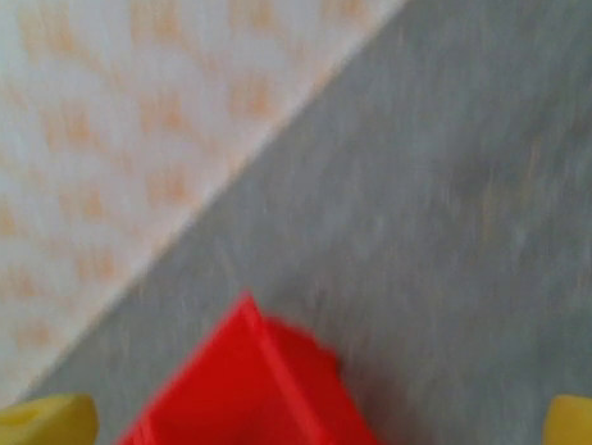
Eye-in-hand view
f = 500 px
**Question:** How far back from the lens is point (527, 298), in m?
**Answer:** 0.282m.

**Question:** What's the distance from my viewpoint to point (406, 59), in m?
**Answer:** 0.455m.

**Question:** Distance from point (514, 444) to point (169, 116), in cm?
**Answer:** 44.2cm.

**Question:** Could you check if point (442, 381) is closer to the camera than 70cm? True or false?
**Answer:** True.

